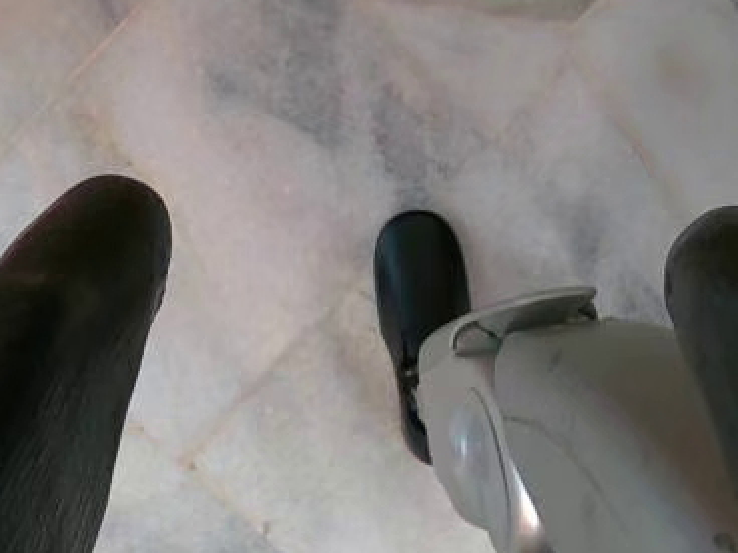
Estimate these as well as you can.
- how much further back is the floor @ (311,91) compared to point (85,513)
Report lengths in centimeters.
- 55.8 cm
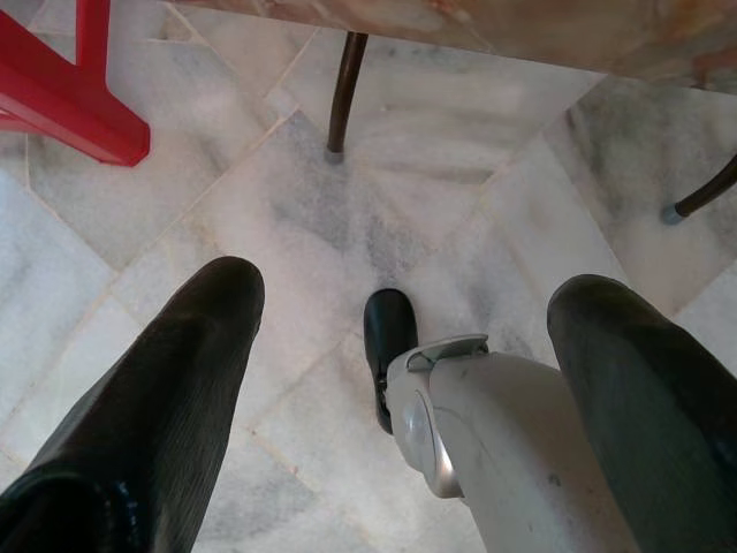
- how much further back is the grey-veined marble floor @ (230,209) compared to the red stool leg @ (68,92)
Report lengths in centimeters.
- 15.0 cm
